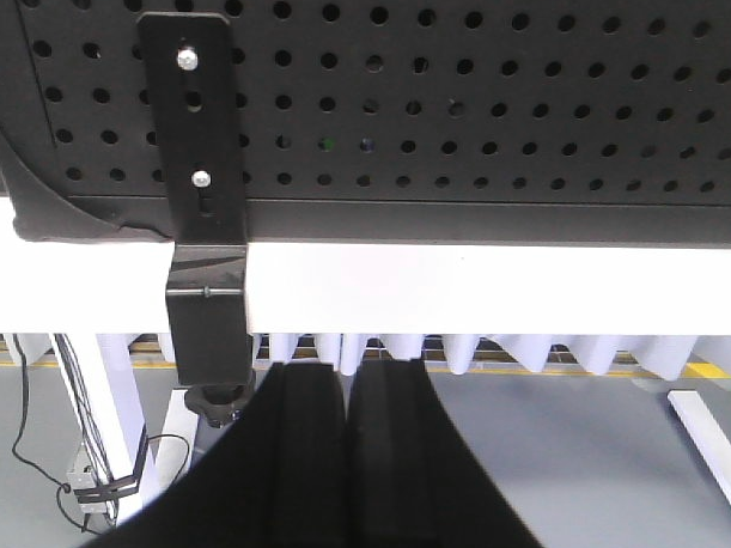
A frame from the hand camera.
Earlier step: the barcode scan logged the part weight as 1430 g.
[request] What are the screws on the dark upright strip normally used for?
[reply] They hold parts firmly together.
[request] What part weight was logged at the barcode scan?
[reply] 1430 g
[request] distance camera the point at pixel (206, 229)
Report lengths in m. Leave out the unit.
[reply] 0.245
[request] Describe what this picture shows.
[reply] A dark panel full of round holes sits above a white horizontal band, with dark gripper fingers reaching in from the bottom and a grey floor with a yellow line beyond.
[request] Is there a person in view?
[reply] No, nobody is in view.
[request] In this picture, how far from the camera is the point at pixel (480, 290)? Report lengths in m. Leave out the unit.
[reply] 0.257
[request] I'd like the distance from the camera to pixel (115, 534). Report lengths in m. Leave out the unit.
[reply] 0.066
